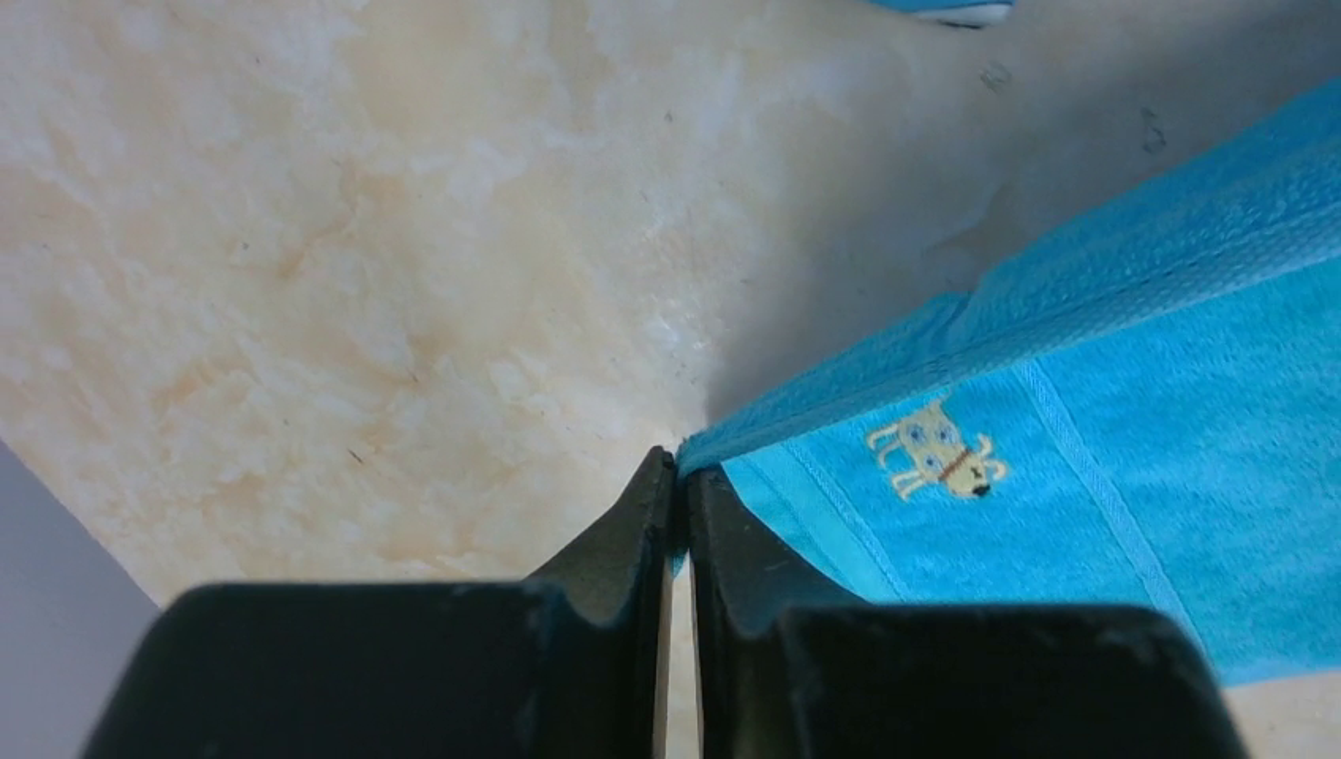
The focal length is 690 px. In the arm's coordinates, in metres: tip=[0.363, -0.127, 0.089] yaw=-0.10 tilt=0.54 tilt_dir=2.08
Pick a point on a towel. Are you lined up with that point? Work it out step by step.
Towel: pixel (1076, 475)
Spot straight below the gripper: (757, 350)
Error right in the picture ≈ 0.095 m
Error up in the picture ≈ -0.028 m
Picture right, in the arm's axes = (cos(yaw), sin(yaw)) = (cos(-0.10), sin(-0.10)) = (0.995, -0.100)
Picture up, in the arm's axes = (-sin(yaw), cos(yaw)) = (0.100, 0.995)
Move = error right * picture right + error up * picture up = 0.095 * (0.995, -0.100) + (-0.028) * (0.100, 0.995) = (0.092, -0.037) m
Target = tip + move = (0.363, -0.127) + (0.092, -0.037) = (0.455, -0.164) m
Length of the move = sqrt(0.092^2 + (-0.037)^2) = 0.099 m
Lined up (within 0.02 m)? 0.099 >= 0.02, so no
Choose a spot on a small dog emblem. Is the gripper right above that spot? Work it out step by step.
Small dog emblem: pixel (936, 451)
Spot straight below the gripper: (757, 350)
Error right in the picture ≈ 0.057 m
Error up in the picture ≈ -0.025 m
Picture right, in the arm's axes = (cos(yaw), sin(yaw)) = (cos(-0.10), sin(-0.10)) = (0.995, -0.100)
Picture up, in the arm's axes = (-sin(yaw), cos(yaw)) = (0.100, 0.995)
Move = error right * picture right + error up * picture up = 0.057 * (0.995, -0.100) + (-0.025) * (0.100, 0.995) = (0.054, -0.031) m
Target = tip + move = (0.363, -0.127) + (0.054, -0.031) = (0.417, -0.158) m
Length of the move = sqrt(0.054^2 + (-0.031)^2) = 0.062 m
Lined up (within 0.02 m)? 0.062 >= 0.02, so no
